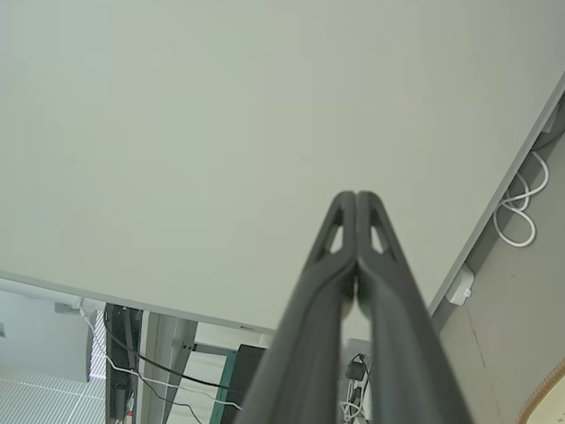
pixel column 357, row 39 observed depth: 24.5 inches
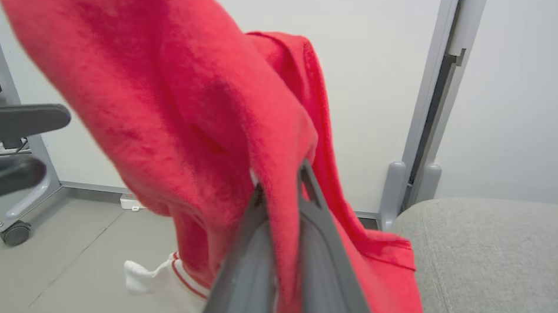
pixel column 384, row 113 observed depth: 24.3 inches
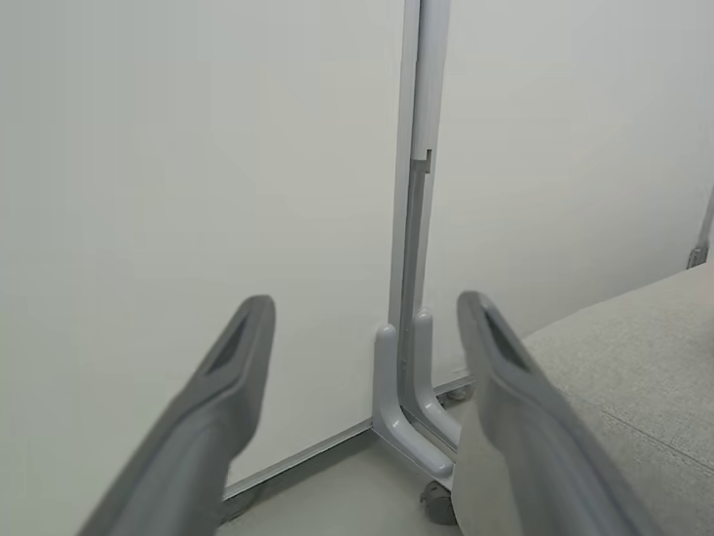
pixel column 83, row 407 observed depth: 19.9 inches
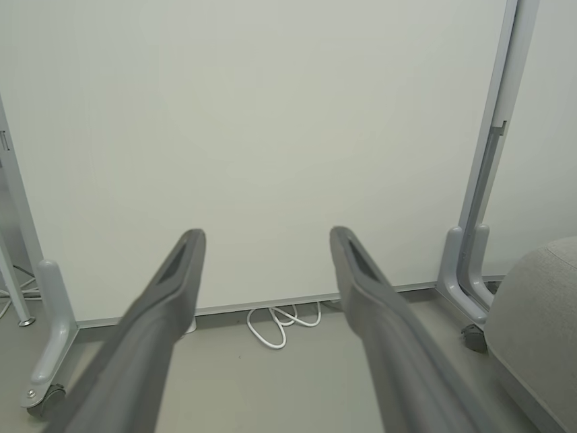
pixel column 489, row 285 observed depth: 38.2 inches
